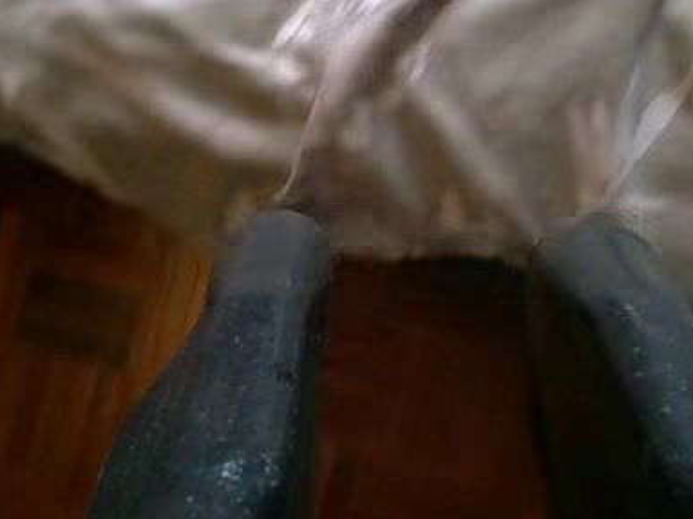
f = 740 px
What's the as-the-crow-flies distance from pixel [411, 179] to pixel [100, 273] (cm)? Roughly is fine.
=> 61 cm.
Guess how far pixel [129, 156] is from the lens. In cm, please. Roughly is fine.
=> 34 cm.
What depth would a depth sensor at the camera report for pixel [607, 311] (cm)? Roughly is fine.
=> 7 cm.
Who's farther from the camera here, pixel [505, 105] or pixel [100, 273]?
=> Pixel [100, 273].
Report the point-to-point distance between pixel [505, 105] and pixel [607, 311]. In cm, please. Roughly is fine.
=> 21 cm.
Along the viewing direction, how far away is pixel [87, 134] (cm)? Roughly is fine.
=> 33 cm.
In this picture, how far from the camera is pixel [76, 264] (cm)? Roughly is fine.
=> 83 cm.
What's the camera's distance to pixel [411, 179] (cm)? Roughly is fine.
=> 29 cm.
